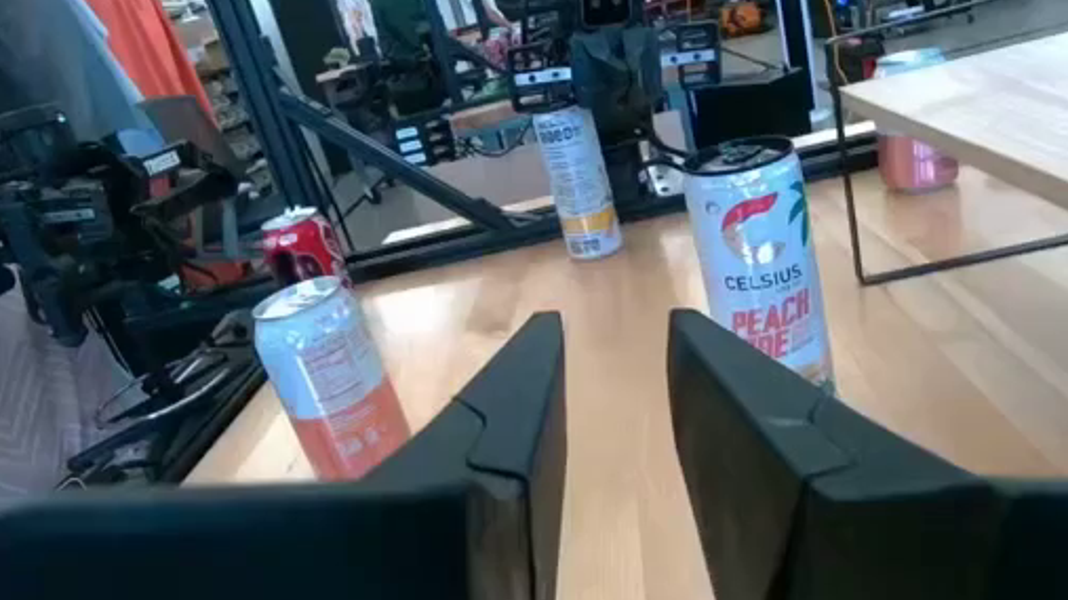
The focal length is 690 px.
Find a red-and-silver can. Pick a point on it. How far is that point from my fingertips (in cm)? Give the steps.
Where the fingertips would meet: at (614, 354), depth ≈ 10.9 cm
Red-and-silver can: at (744, 175), depth ≈ 31.2 cm
Forward = object depth − fingertip depth = 31.2 − 10.9 = 20.3 cm
Right of the fingertips ≈ 7.9 cm
Down from the fingertips ≈ -4.6 cm
Straight-line distance = √(forward² + right² + down²) = √(20.3² + 7.9² + (-4.6)²) = 22.3 cm
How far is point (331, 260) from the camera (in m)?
0.650
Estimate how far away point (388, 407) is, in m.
0.434
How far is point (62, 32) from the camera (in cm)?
152.3
